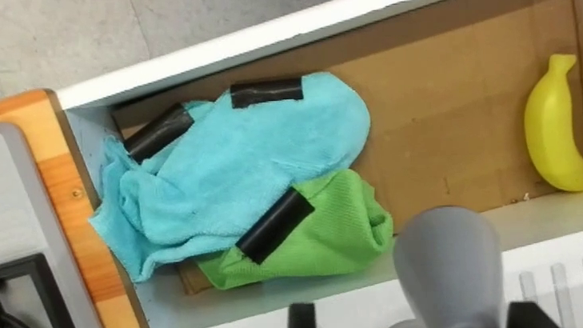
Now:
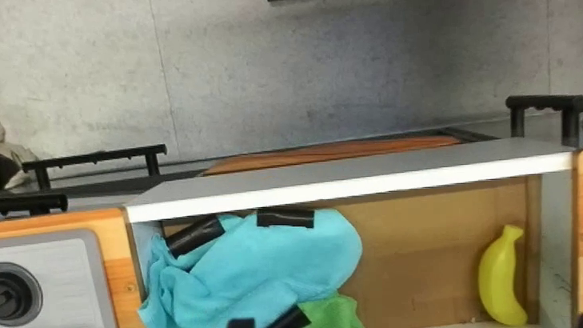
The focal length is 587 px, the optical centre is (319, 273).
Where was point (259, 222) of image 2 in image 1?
[235, 104]
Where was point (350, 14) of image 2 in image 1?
out of view
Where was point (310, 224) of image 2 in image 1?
[299, 94]
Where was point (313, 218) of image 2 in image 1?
[302, 87]
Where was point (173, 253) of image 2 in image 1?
[135, 157]
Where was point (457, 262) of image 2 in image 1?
[494, 120]
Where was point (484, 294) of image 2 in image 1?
[536, 154]
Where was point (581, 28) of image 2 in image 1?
out of view
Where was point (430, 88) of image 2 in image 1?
out of view
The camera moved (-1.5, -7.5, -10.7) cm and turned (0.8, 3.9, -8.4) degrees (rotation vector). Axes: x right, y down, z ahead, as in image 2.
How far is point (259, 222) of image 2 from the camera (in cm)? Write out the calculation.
Same point in image 1: (235, 104)
Lens distortion: small
Without the rotation = (235, 104) rotated by (-0.8, -3.9, 8.4) degrees = (220, 98)
Disparity in y = 98 − 222 = -124 px
Pixels from centre = 98 − 273 = -175 px
Depth = (focal length × move down − pixels from centre × move ahead) / disparity = (587 × (-7.5) − (-175) × (-10.7)) / (-124) = (-4402.5 − 1872.5) / (-124) = -6275 / (-124) = 50.6 cm
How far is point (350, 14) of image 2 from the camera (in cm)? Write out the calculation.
Same point in image 1: out of view, so can't triangulate
Depth ≈ 91.5 cm
